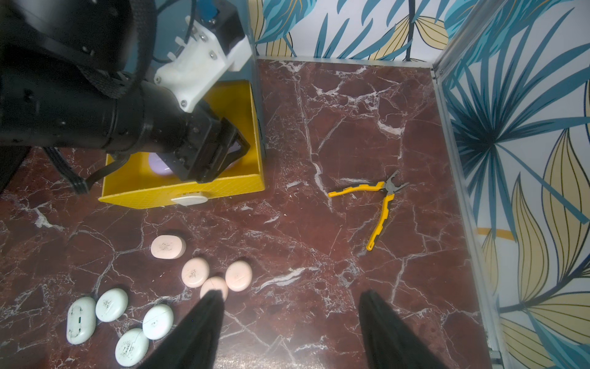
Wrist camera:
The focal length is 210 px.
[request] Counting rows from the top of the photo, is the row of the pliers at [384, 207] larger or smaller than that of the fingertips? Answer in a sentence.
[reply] The row number is smaller for the pliers at [384, 207].
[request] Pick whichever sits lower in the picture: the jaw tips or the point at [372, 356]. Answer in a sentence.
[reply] In the picture, the point at [372, 356] appears lower than the jaw tips.
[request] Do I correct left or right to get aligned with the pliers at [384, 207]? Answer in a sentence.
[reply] To line up with the pliers at [384, 207], the gripper must shift right.
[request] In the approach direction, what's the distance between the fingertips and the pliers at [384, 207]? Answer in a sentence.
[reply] The approach-axis offset between the TCP and the pliers at [384, 207] is 0.302 metres.
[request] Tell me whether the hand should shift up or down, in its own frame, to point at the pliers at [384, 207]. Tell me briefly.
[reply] You'd move down.
